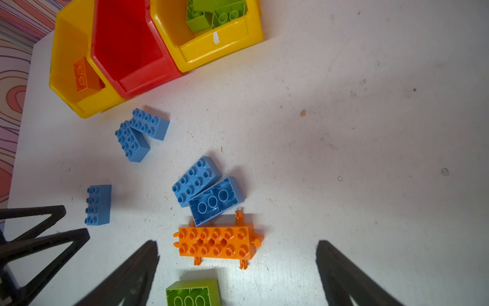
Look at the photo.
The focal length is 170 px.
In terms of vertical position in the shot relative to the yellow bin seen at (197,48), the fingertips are further down.
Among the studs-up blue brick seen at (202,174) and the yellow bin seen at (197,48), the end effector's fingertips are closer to the studs-up blue brick.
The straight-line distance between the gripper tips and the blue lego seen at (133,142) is 25 cm.
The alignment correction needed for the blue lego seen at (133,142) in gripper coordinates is 17 cm left and 2 cm down.
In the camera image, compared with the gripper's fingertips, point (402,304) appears lower.
